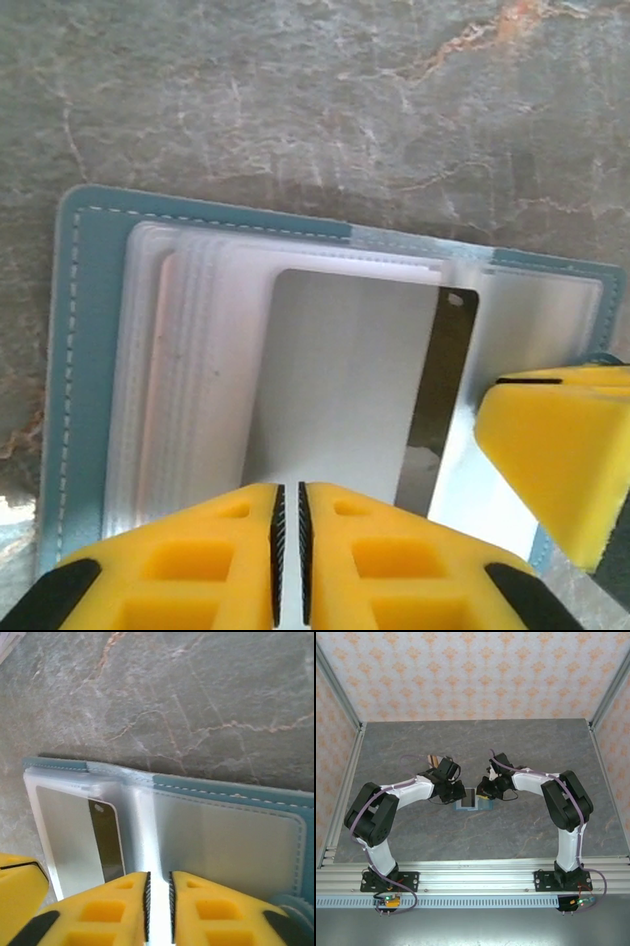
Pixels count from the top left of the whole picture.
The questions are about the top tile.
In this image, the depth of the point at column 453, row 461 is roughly 14.6 centimetres.
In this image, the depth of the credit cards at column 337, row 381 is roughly 11.9 centimetres.
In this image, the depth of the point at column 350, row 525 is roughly 7.3 centimetres.
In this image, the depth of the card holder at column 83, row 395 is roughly 9.3 centimetres.
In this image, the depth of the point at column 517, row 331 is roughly 14.8 centimetres.
